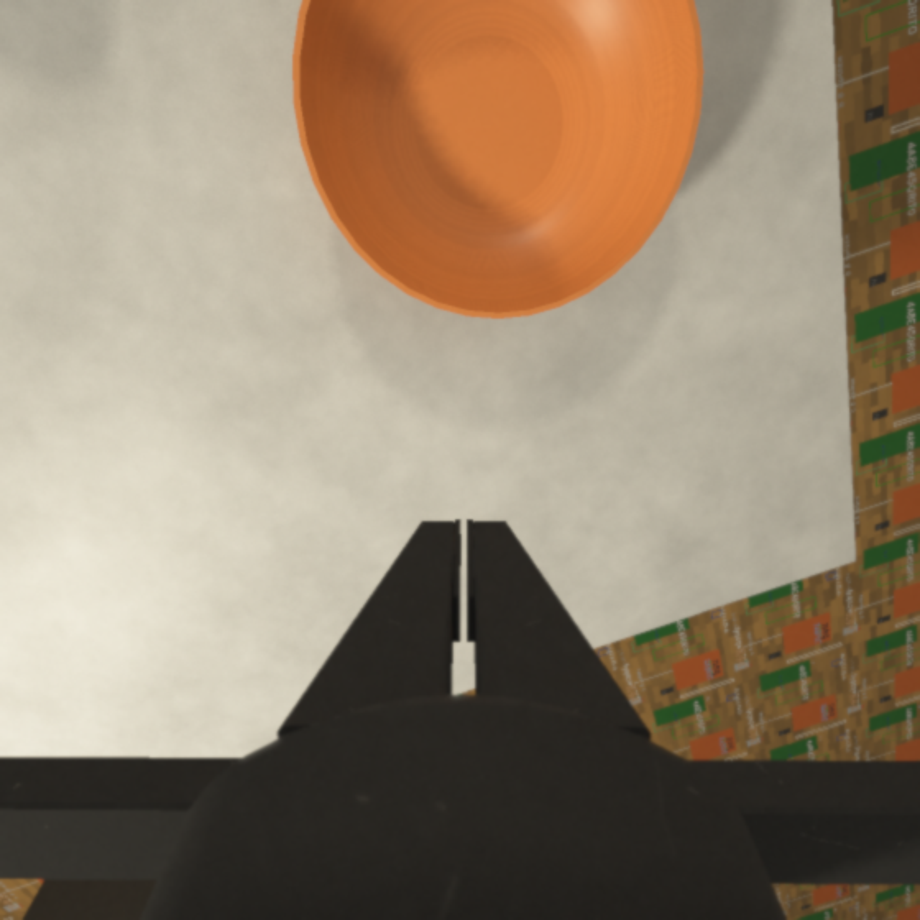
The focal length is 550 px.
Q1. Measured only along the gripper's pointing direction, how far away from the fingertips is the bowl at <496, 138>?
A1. 24.2 centimeters

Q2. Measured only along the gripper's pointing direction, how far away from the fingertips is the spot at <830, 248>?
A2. 26.4 centimeters

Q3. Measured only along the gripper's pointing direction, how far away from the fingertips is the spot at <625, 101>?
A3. 23.7 centimeters

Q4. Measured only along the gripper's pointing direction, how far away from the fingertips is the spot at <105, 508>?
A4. 20.1 centimeters

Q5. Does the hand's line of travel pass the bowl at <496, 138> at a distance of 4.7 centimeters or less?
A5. no

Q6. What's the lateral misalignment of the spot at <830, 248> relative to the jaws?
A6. 22.4 centimeters to the right

